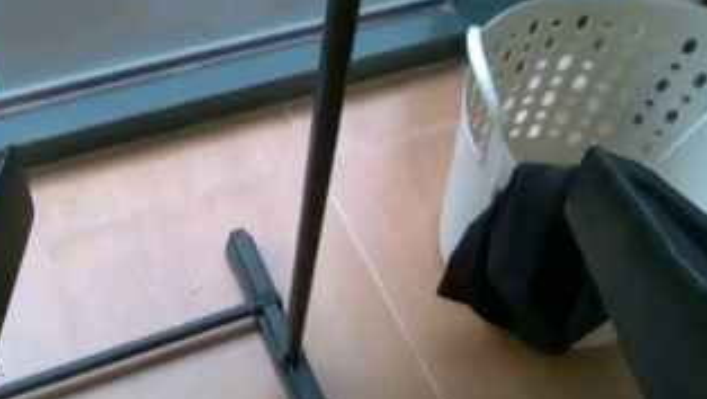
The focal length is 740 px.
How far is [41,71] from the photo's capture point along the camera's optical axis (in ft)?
3.636

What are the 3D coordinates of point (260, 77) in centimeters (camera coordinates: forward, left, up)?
(115.7, 15.3, 19.4)

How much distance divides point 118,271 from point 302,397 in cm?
29.2

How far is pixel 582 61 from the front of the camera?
3.259ft

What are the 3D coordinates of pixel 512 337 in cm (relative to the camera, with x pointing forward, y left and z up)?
(102.3, -20.6, -18.3)

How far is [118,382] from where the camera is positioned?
0.876 meters

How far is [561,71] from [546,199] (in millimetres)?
326

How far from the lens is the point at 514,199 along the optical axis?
2.453ft

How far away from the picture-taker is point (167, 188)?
1025 mm

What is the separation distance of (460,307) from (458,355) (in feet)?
0.231

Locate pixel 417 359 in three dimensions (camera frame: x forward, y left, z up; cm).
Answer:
(97.2, -7.7, -20.6)

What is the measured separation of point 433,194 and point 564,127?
7.95 inches

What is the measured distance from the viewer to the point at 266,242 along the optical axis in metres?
1.006

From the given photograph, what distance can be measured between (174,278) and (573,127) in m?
0.579

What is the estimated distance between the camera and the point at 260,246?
1.001m

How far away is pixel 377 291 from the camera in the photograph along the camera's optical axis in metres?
1.013

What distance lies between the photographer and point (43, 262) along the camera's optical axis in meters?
0.940

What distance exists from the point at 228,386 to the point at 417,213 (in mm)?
376
